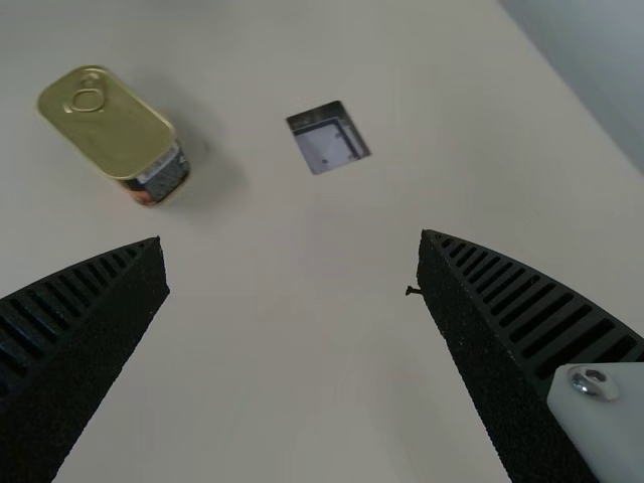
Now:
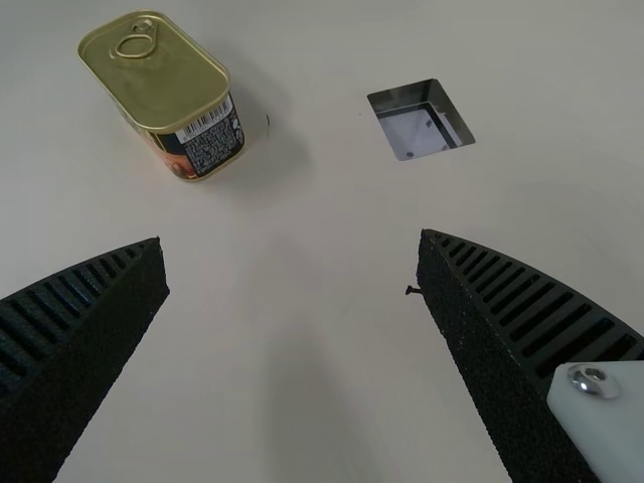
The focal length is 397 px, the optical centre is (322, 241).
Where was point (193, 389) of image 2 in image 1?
[182, 366]
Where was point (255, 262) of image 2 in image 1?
[213, 266]
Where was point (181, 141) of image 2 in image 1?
[142, 182]
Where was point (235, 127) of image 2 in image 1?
[182, 161]
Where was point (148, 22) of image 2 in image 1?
[93, 75]
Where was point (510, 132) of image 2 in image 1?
[397, 141]
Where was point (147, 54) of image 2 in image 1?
[99, 107]
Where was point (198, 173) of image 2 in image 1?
[156, 200]
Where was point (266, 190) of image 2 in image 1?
[213, 208]
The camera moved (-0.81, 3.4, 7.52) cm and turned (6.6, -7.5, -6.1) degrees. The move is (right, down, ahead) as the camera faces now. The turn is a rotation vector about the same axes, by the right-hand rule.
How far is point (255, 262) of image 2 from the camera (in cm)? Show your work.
Same point in image 1: (213, 266)
Lens distortion: small
With the camera's turn undone = (213, 266) rotated by (-6.6, 7.5, 6.1) degrees = (262, 302)
Shift in y = 302 - 262 = 40 px
Pixels from centre = 302 - 241 = 61 px
Depth = (focal length · move down - pixels from centre · move ahead) / shift = (397 · 3.4 - 61 · 7.52) / 40 = (1349.8 - 458.72) / 40 = 891.08 / 40 = 22.3 cm
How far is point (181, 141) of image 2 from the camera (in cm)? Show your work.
Same point in image 1: (142, 182)
Lens distortion: small
With the camera's turn undone = (142, 182) rotated by (-6.6, 7.5, 6.1) degrees = (208, 215)
Shift in y = 215 - 141 = 74 px
Pixels from centre = 215 - 241 = -26 px
Depth = (focal length · move down - pixels from centre · move ahead) / shift = (397 · 3.4 - (-26) · 7.52) / 74 = (1349.8 - (-195.52)) / 74 = 1545.32 / 74 = 20.9 cm
